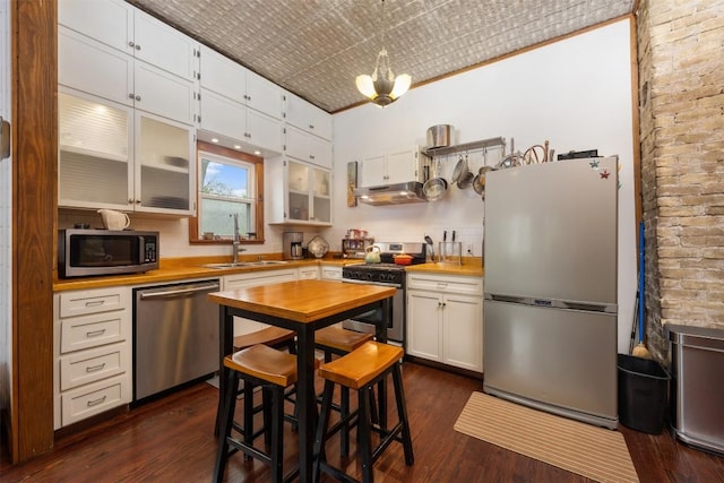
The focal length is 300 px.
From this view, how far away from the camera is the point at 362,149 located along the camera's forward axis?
404 centimetres

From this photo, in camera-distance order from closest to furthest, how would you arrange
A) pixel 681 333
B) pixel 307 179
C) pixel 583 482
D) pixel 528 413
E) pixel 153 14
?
pixel 583 482 < pixel 681 333 < pixel 528 413 < pixel 153 14 < pixel 307 179

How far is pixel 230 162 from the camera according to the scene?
3.42 meters

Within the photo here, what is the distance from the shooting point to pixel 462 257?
322 cm

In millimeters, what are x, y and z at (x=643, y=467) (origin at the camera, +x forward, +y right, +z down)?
(1582, 1477, 1189)

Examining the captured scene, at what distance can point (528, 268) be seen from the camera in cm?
215

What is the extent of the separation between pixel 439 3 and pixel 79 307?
3295 millimetres

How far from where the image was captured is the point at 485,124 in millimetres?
3176

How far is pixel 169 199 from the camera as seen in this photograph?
8.30ft

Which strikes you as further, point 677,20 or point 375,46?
point 375,46

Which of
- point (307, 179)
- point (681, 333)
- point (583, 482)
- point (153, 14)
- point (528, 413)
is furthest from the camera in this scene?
point (307, 179)

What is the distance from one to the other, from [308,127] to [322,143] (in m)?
0.31

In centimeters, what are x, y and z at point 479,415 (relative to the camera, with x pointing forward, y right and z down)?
(205, 80, 118)

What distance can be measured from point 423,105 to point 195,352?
3425 millimetres

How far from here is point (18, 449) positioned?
156cm

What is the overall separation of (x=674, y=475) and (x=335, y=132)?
4348 mm

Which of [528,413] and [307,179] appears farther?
[307,179]

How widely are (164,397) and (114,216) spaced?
1.37 metres

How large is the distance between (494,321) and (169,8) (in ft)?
11.7

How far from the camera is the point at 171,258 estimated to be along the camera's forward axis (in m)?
2.82

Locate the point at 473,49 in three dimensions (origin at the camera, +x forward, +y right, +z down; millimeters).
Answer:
(2959, 1095, -1890)

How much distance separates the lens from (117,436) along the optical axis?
1806 millimetres

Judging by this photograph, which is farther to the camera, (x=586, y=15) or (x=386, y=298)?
(x=586, y=15)
